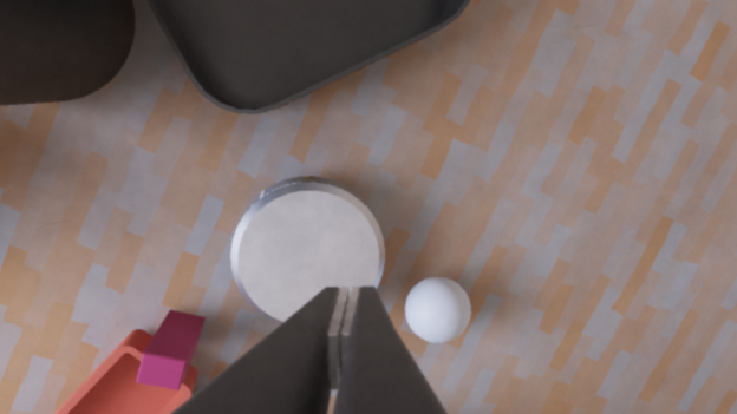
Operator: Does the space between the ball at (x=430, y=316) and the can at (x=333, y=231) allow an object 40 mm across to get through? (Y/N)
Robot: N.
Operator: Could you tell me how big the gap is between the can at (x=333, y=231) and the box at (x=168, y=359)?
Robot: 35 mm.
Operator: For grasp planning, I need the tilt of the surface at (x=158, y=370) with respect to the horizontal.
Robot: 0 deg.
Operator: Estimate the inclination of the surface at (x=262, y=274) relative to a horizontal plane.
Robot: 0 deg.
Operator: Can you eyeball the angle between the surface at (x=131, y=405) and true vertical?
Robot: 90 deg.
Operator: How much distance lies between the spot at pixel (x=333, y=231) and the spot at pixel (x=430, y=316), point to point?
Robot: 75 mm.
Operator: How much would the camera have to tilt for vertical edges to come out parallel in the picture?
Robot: 77 deg.
